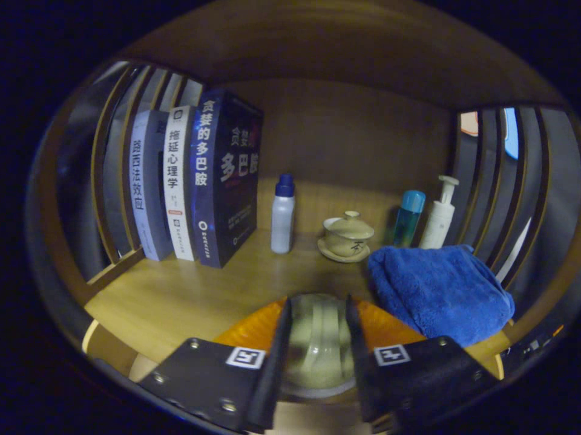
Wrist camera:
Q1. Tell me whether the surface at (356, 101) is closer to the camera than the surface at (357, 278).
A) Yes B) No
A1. B

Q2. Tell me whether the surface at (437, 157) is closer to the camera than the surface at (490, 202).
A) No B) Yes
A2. A

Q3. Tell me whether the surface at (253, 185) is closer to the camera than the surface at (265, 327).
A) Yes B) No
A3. B

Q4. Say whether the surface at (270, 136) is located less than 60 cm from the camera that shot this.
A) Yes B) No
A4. A

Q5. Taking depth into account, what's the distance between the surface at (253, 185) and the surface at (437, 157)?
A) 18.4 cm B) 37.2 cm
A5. B

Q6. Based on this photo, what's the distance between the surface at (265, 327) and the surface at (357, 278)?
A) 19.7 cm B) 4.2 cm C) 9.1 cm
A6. A

